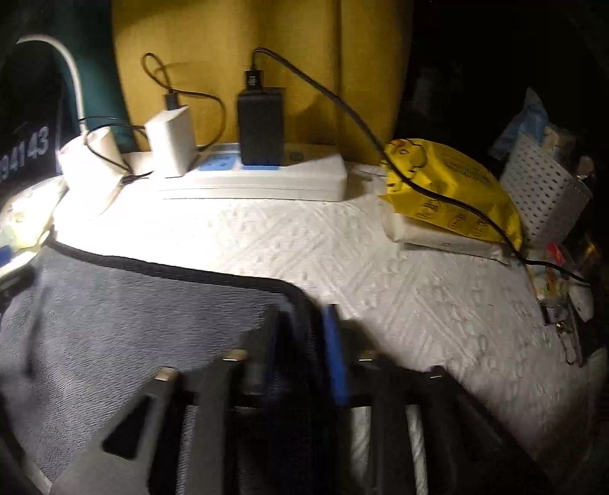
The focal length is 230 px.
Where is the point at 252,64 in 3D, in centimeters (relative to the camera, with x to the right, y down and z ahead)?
(-3.8, -14.2, 13.7)

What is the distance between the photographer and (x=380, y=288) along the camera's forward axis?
0.495ft

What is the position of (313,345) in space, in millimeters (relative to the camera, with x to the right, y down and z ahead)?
(6, 51, 117)

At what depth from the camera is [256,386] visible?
0.065m

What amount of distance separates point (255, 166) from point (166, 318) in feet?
0.473

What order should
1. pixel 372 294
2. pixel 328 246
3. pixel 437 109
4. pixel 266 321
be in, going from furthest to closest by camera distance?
pixel 437 109 → pixel 328 246 → pixel 372 294 → pixel 266 321

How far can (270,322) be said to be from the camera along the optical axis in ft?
0.330

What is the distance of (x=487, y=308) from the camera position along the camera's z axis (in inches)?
5.44

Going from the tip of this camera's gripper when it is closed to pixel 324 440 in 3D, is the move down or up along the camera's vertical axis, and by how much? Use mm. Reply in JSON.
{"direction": "down", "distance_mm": 56}

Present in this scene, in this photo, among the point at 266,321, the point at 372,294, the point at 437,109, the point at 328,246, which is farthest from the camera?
the point at 437,109

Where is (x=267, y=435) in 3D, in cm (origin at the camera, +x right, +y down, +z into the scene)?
(-1.6, 8.9, 8.5)

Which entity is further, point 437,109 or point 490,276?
point 437,109

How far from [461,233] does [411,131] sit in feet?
0.452

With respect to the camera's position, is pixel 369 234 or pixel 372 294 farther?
pixel 369 234

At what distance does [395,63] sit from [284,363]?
0.833ft

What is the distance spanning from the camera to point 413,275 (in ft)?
0.520

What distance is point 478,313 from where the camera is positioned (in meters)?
0.136

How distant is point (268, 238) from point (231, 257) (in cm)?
3.2

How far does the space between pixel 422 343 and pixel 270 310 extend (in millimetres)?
96

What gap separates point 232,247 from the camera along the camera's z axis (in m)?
0.165

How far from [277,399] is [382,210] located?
177mm

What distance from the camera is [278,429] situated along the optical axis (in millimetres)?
87

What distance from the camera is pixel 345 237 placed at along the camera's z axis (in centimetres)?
18.0

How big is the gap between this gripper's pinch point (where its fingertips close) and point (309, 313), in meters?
0.003

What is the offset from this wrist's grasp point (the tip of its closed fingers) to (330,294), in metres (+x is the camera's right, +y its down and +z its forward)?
(0.017, -0.007, 0.017)

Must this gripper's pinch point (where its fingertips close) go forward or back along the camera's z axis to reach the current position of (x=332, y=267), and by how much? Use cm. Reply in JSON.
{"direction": "forward", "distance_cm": 3.1}

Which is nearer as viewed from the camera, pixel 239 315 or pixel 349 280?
pixel 239 315
